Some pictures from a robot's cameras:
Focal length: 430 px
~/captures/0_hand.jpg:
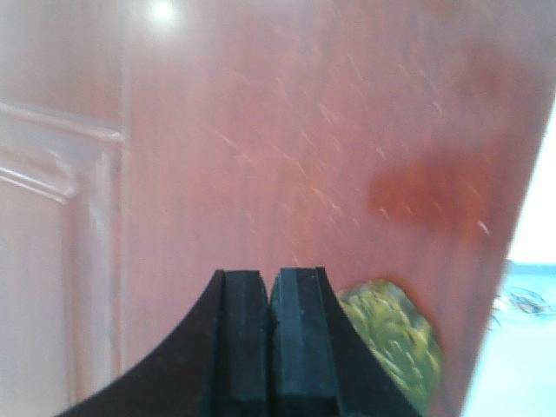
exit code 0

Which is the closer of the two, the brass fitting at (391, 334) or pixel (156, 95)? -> The brass fitting at (391, 334).
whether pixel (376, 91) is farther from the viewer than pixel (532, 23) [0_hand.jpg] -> Yes.
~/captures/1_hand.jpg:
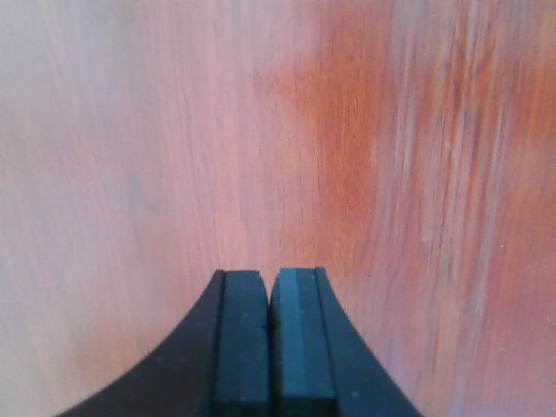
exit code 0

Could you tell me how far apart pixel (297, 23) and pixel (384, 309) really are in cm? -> About 18.5 centimeters.
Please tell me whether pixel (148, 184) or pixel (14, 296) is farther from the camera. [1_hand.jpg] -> Pixel (14, 296).
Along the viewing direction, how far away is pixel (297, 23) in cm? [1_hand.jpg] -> About 22.3 centimeters.
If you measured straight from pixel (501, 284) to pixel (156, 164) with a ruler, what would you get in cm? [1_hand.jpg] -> About 22.6 centimeters.
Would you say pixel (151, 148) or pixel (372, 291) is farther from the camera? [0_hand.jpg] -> Pixel (151, 148).
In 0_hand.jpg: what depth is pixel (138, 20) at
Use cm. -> About 19.8 centimeters.
